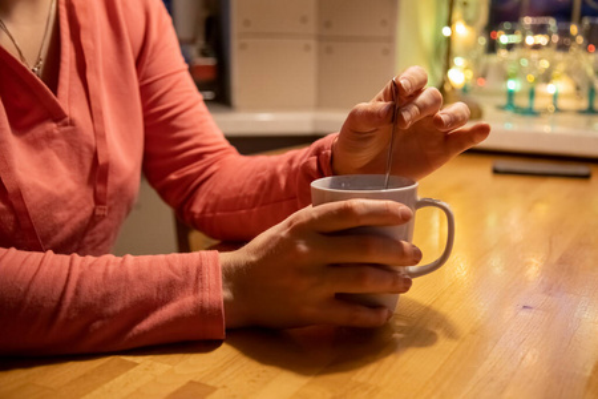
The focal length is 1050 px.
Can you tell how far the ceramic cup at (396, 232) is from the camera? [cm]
81.1 cm.
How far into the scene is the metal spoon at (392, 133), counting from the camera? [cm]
89.4 cm.
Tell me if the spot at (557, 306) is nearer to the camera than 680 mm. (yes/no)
No.
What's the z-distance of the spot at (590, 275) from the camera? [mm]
980 mm.
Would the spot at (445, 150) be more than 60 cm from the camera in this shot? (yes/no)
Yes.
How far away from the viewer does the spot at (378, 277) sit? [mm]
801 mm.
